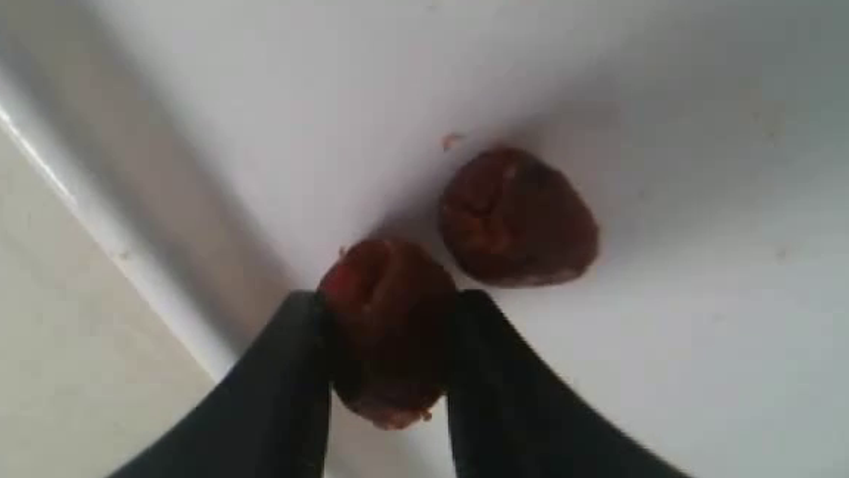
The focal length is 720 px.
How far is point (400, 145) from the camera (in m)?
0.124
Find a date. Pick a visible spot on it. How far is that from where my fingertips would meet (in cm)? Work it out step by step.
Where the fingertips would meet: pixel (391, 347), depth ≈ 12.0 cm
Date: pixel (388, 326), depth ≈ 11.4 cm
Forward = object depth - fingertip depth = 11.4 - 12.0 = -0.6 cm
Right of the fingertips ≈ -0.1 cm
Down from the fingertips ≈ -0.5 cm
Total distance = √(forward² + right² + down²) = √((-0.6)² + (-0.1)² + (-0.5)²) = 0.8 cm
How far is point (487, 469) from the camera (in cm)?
8.7
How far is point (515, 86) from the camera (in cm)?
12.1
